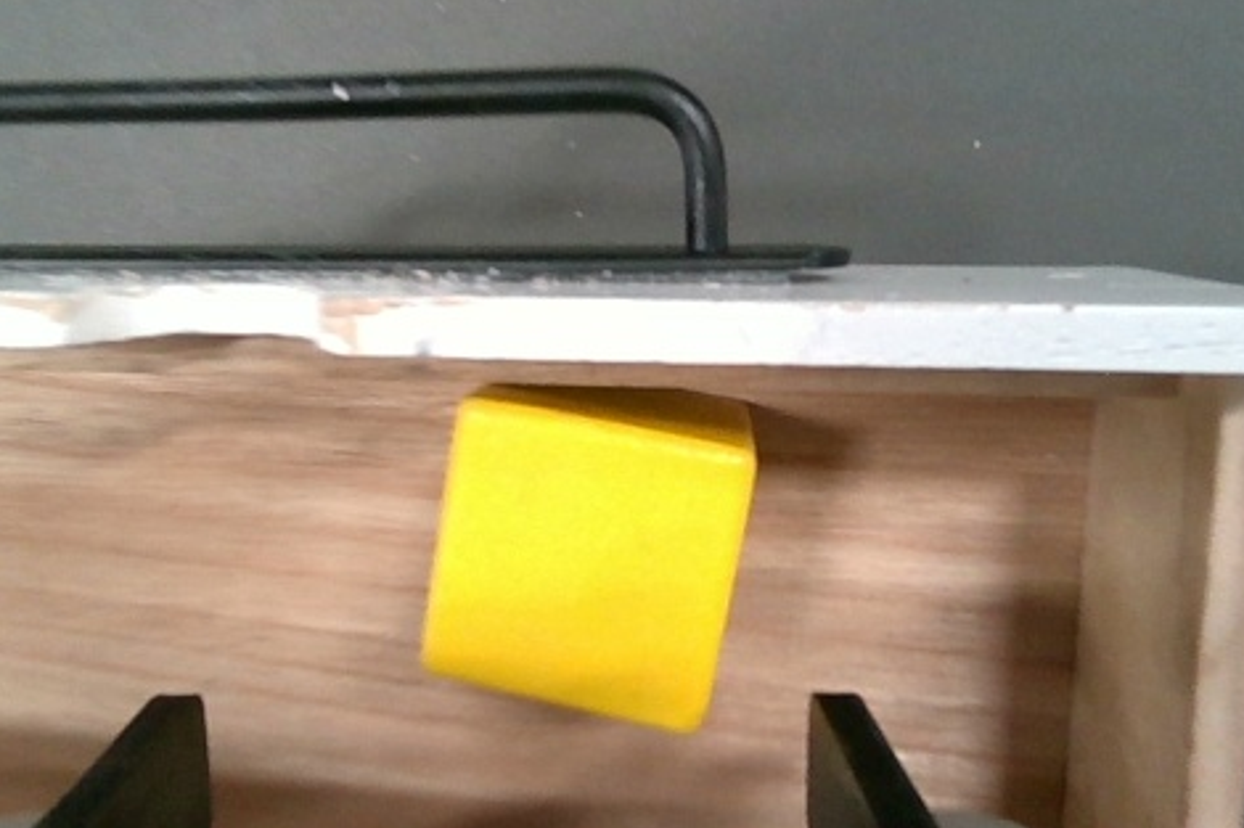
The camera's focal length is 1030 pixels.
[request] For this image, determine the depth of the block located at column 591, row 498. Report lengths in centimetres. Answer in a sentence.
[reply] In this image, the depth of the block located at column 591, row 498 is roughly 16.8 centimetres.
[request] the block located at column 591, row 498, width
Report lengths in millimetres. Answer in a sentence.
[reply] The block located at column 591, row 498 is roughly 49 millimetres across.
